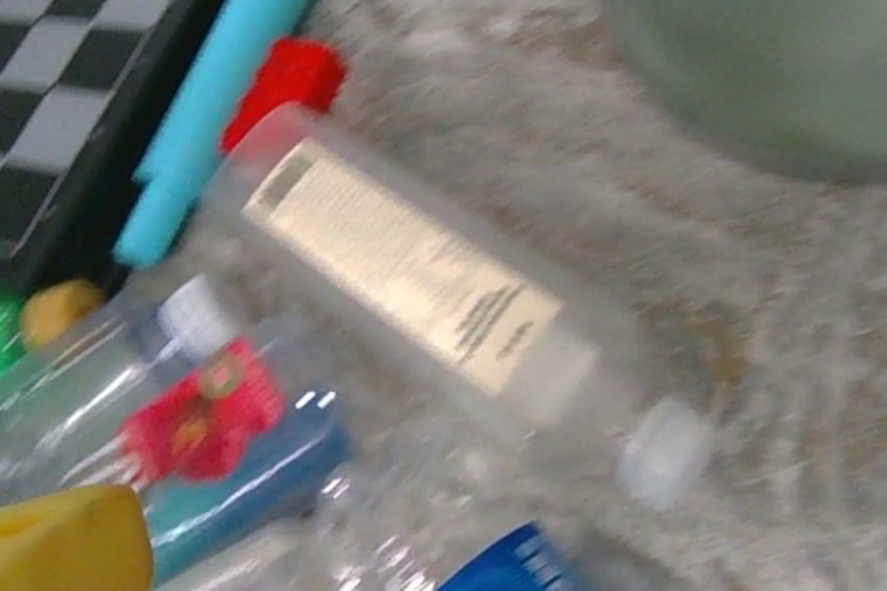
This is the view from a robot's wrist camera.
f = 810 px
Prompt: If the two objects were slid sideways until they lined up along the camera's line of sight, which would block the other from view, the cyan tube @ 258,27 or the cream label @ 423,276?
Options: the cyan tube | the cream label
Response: the cream label

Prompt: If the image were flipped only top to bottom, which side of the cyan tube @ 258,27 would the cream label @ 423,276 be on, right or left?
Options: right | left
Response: right

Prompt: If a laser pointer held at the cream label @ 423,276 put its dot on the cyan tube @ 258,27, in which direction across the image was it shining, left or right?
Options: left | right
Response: left

